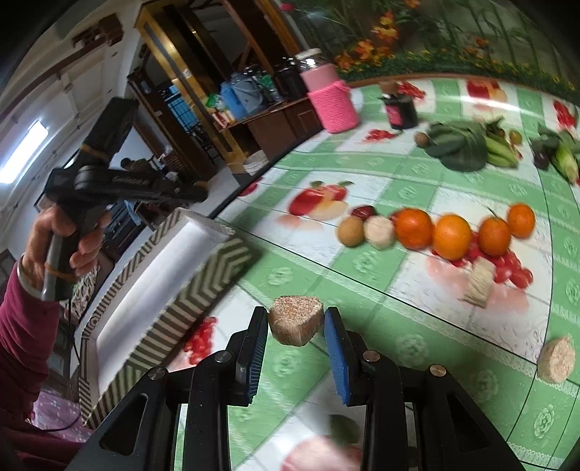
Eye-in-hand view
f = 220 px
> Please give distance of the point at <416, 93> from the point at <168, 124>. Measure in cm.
About 368.8 centimetres.
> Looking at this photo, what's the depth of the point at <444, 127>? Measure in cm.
About 20.9 centimetres.
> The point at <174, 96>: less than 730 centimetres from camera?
Yes.
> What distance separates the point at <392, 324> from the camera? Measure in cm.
About 13.9 centimetres.
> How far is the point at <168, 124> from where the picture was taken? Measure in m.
About 2.685 metres.
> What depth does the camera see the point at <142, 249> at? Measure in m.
About 0.327 metres.
